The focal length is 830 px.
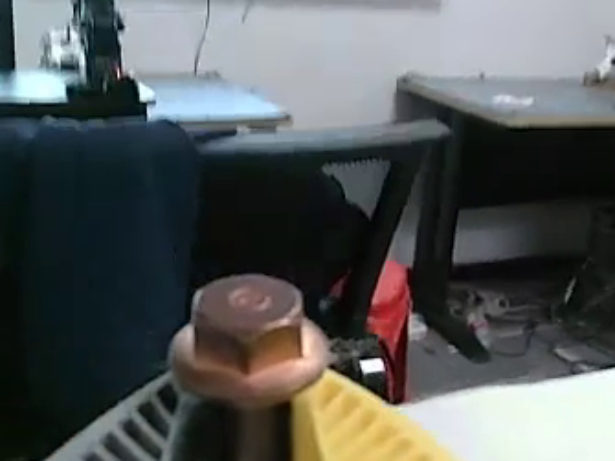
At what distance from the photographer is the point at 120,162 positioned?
61.1 cm

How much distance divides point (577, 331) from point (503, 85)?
753 mm

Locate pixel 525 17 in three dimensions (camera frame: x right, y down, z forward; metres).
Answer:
(0.688, -0.671, 2.605)

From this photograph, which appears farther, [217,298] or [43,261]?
[43,261]

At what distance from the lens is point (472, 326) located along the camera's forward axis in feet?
7.950

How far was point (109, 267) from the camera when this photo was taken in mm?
637

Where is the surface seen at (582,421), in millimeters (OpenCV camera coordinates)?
(211, 146, 646)

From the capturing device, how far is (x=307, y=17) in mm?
2427

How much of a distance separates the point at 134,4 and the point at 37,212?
1.809 m

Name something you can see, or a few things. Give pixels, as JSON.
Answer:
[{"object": "bolt", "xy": [245, 359]}]

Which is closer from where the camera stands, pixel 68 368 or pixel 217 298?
pixel 217 298

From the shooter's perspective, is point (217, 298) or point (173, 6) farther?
point (173, 6)

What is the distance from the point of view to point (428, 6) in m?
2.512

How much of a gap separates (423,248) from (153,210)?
75.86 inches

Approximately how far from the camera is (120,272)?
2.102 feet

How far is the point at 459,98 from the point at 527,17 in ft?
1.651

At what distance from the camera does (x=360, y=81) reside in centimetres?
250.4

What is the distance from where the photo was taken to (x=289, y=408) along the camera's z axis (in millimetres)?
113
